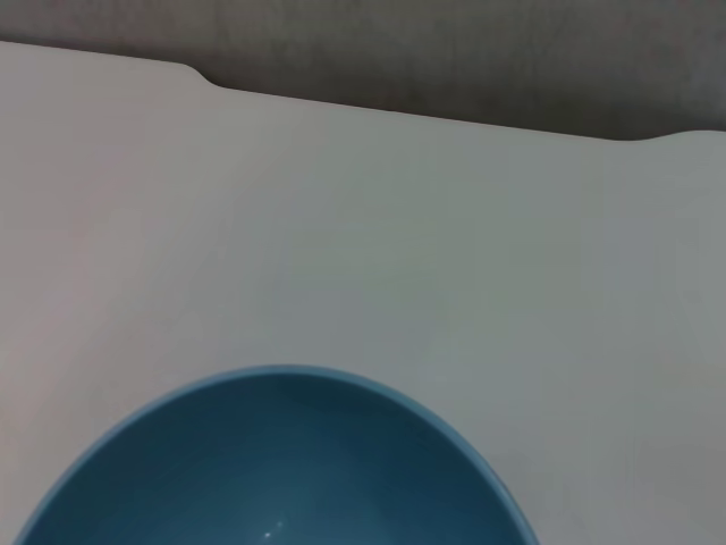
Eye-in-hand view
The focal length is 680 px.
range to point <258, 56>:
56.1 centimetres
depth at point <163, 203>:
46.1 centimetres
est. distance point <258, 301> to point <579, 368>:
17.7 centimetres
